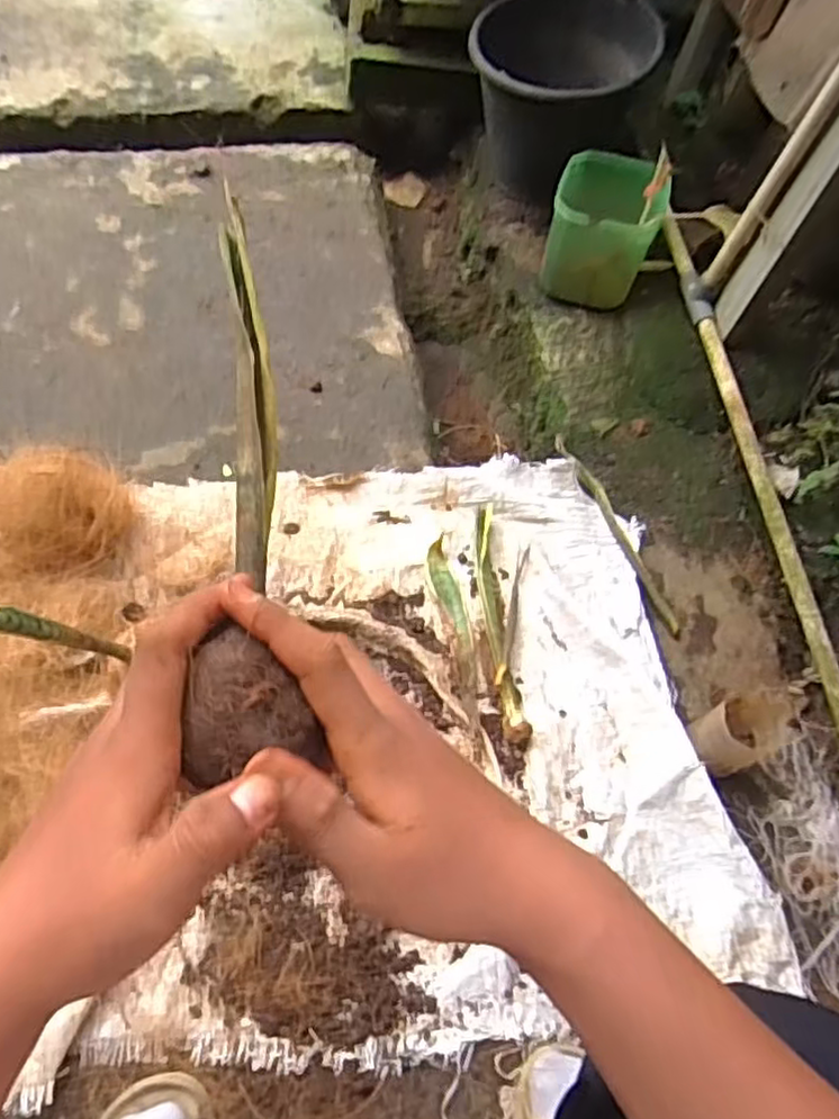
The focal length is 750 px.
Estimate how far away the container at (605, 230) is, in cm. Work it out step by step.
Endpoints: (622, 155), (589, 309)
Real span ≈ 23.5 cm
Span in the image = √((622 - 589)² + (309 - 155)²) = 157 px
Distance from the camera = focal length × real span / span in the image = 750 × 23.5 / 157 = 112.3 cm
